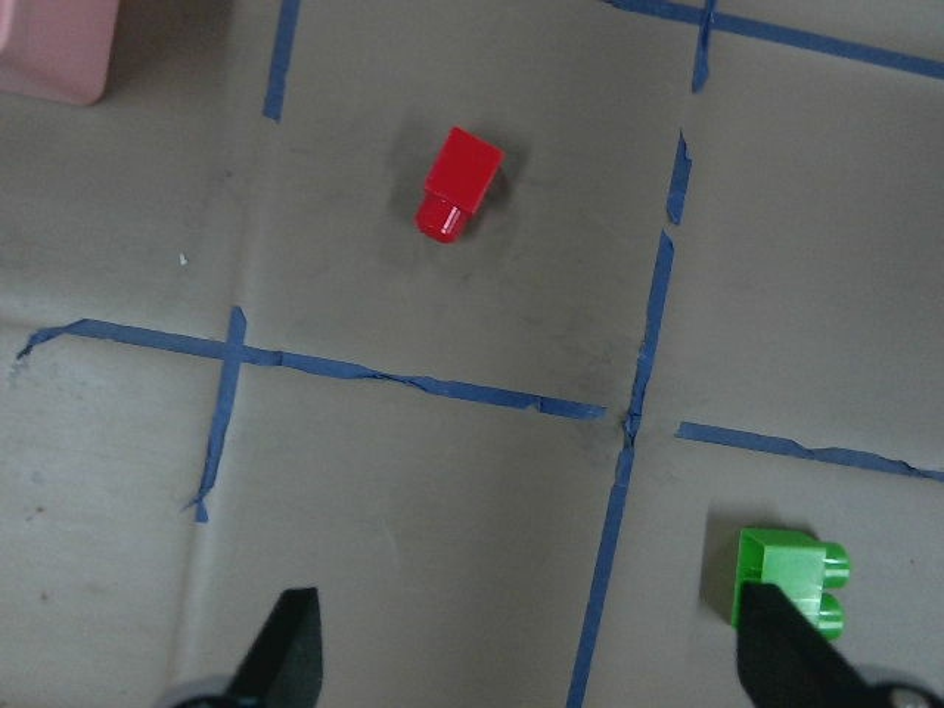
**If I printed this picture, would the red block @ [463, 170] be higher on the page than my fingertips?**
yes

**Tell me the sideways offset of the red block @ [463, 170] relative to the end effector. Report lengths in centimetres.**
left 1.9 centimetres

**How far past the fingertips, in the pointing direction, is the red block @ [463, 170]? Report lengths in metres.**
0.217 metres

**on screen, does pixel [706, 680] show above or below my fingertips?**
below

